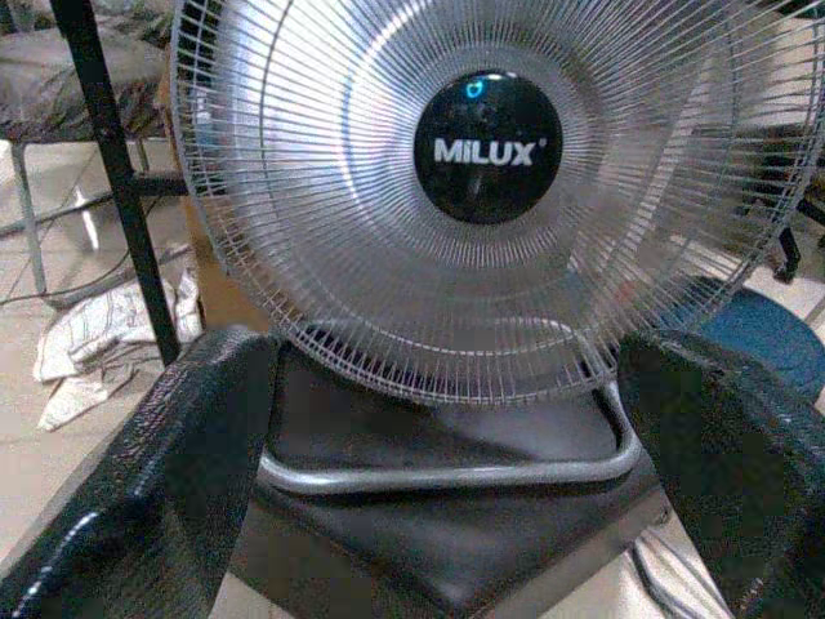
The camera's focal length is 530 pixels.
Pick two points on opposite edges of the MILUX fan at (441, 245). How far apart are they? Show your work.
Actual size ≈ 40.3 cm
Endpoints: (214, 245), (768, 245)
Size in pixels = 768 - 214 = 554 px
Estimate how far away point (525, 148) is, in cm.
32.2
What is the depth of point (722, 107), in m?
0.33
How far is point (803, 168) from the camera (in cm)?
32.8
